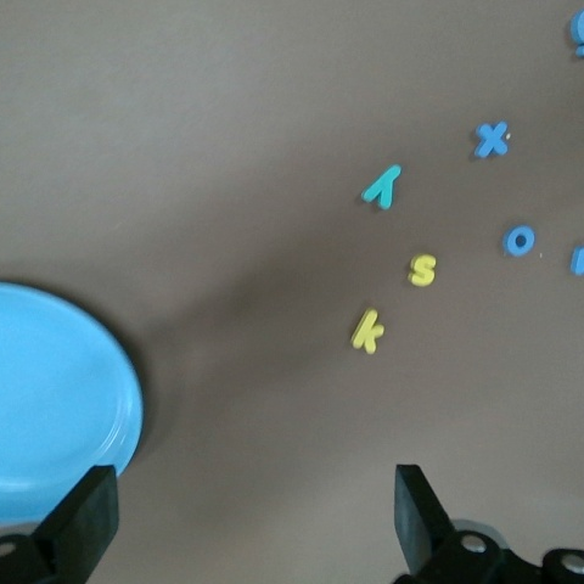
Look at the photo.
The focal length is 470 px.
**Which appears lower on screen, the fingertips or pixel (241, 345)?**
In the camera image, the fingertips appear lower than pixel (241, 345).

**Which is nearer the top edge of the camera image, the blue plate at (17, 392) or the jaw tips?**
The blue plate at (17, 392) is nearer the top of the camera image than the jaw tips.

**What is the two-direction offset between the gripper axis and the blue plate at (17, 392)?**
You'd move 19.5 cm to the left and 2.7 cm down.

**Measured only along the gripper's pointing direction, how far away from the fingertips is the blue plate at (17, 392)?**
18.9 cm ahead.

